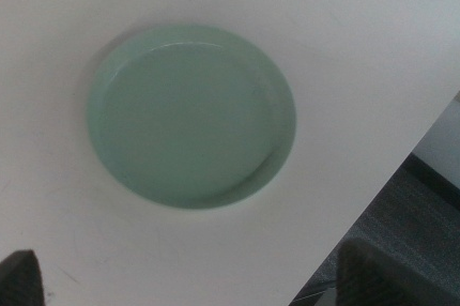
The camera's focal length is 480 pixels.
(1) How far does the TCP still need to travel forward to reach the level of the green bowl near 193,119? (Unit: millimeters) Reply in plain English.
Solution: About 323 mm, forward only.
